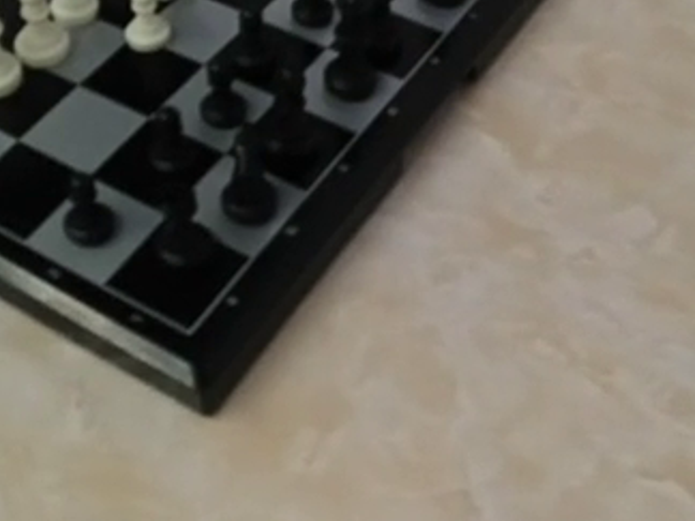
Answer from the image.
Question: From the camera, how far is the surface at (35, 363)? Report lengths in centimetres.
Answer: Approximately 32.6cm.

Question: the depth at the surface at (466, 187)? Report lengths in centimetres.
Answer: Approximately 37.4cm.

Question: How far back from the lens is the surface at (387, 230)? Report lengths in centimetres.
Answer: Approximately 36.1cm.

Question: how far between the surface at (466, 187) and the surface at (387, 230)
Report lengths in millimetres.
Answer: Approximately 34mm.

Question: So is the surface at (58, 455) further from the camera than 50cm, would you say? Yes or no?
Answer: No.

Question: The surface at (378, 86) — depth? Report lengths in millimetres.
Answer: Approximately 381mm.

